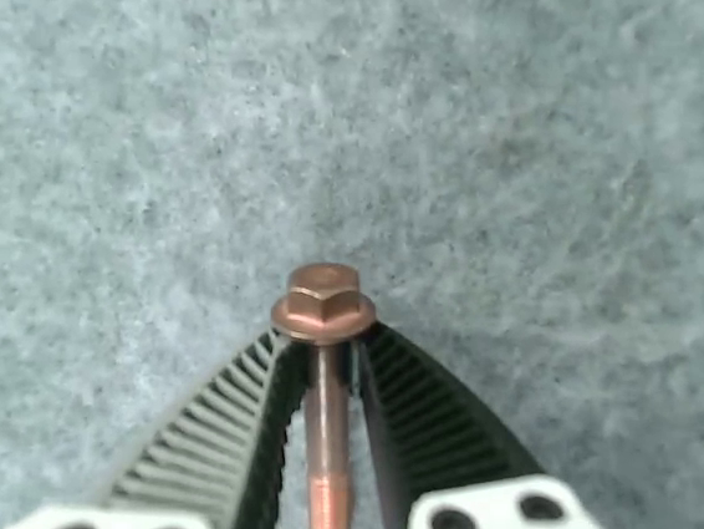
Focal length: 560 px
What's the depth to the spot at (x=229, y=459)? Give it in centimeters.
8.7

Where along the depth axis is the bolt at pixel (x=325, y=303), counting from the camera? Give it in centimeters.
11.4

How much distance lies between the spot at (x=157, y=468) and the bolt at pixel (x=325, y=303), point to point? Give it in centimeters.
4.3

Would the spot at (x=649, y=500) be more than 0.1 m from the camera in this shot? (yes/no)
yes

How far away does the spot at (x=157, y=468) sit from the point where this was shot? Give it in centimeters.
8.6

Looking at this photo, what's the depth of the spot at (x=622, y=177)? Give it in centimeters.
13.9

